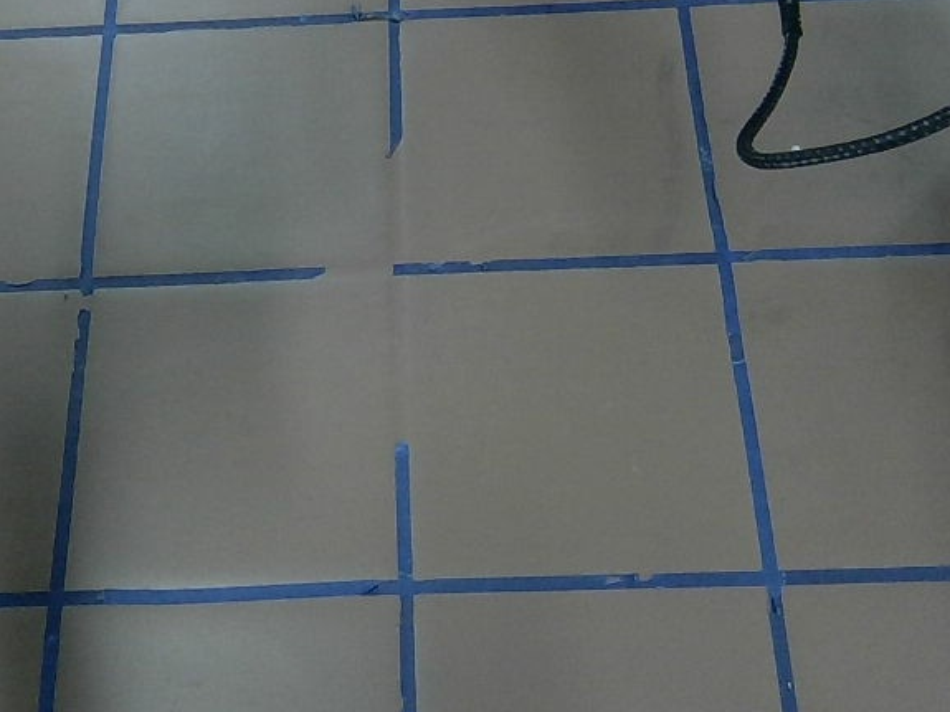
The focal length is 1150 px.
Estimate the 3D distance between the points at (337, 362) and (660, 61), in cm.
36.7
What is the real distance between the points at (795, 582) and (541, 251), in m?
0.295
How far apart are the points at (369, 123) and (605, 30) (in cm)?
21.3
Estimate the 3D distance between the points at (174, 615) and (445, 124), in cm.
43.2
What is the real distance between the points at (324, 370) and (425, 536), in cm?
14.4
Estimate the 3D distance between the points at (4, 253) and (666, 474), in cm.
52.9
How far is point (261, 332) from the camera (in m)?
0.870
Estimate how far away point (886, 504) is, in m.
0.793
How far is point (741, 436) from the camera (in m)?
0.819
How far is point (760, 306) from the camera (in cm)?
85.9
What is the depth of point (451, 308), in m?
0.868
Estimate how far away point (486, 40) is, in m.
0.965
